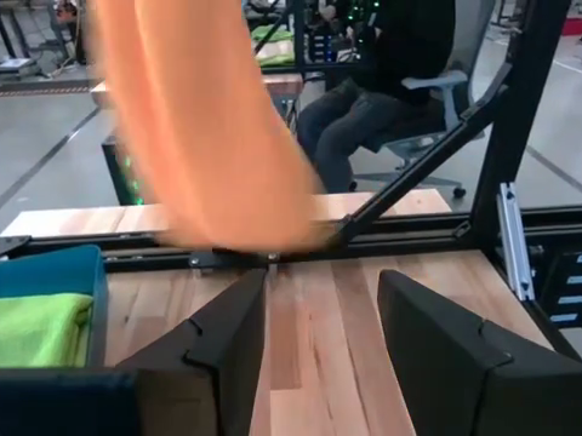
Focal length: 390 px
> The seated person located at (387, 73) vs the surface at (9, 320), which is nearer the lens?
I'd say the surface at (9, 320).
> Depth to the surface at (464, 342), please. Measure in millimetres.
I'd estimate 66 millimetres.
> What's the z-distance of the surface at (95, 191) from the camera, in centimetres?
It's roughly 248.4 centimetres from the lens.
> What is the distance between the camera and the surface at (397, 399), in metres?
Depth: 0.387 metres.
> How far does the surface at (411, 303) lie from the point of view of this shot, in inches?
Roughly 3.3 inches.
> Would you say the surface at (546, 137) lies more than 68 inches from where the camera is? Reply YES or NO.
YES.
